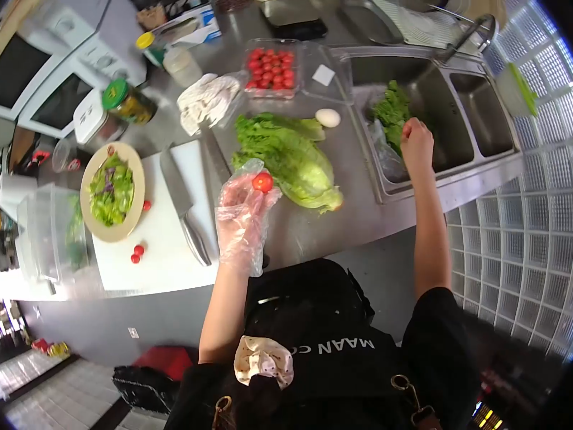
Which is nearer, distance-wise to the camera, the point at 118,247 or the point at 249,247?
the point at 249,247

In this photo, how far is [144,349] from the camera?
1268 mm

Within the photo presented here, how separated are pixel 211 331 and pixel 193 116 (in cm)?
45.9

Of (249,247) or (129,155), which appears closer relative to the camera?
(249,247)

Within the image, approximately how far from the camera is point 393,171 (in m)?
0.620

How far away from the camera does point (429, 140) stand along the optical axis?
333mm

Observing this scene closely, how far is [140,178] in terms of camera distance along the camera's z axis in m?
0.420

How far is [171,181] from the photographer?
17.23 inches

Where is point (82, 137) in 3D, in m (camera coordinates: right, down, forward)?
(-0.508, -0.191, 0.347)

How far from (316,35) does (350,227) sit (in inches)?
20.24

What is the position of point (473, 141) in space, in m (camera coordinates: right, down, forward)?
(0.597, -0.221, 0.475)

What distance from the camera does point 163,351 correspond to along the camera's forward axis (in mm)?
1222

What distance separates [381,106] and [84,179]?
0.922 meters

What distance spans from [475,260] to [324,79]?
1.379 metres

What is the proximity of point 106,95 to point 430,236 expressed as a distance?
29.45 inches

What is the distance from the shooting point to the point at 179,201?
435 mm

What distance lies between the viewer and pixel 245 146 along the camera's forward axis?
39.5 cm

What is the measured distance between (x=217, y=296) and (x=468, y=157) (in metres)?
0.771

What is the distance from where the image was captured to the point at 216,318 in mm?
308

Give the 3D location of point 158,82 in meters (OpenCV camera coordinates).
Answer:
(-0.361, -0.379, 0.466)
